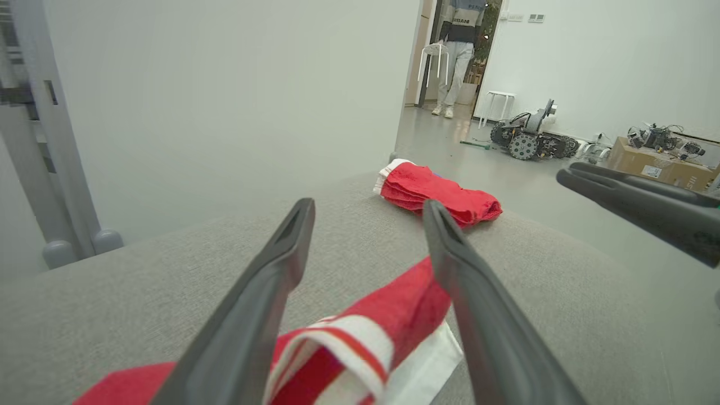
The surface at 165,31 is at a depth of 44.5 cm.
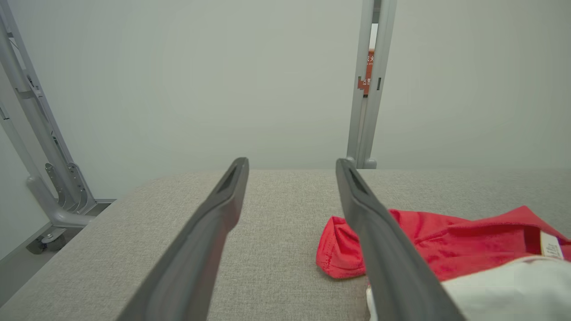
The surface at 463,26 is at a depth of 54.3 cm.
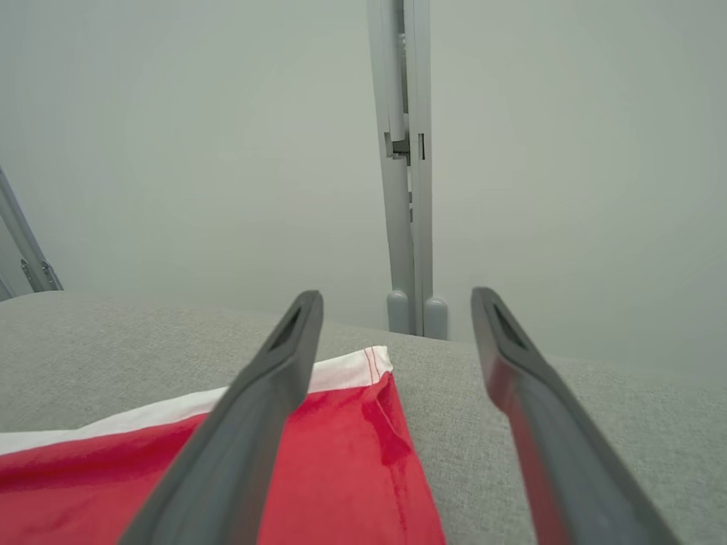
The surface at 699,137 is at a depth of 38.1 cm.
